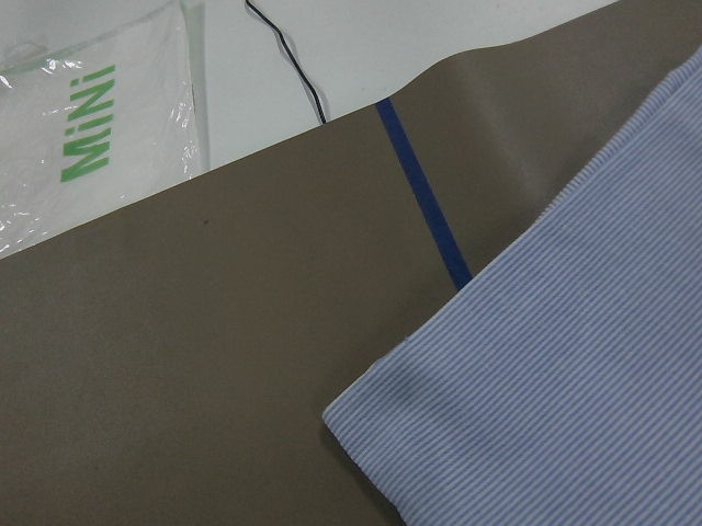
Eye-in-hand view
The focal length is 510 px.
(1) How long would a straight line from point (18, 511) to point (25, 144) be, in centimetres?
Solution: 43.9
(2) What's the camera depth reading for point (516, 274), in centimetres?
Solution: 25.0
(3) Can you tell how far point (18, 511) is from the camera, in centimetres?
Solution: 27.9
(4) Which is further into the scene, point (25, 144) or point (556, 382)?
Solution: point (25, 144)
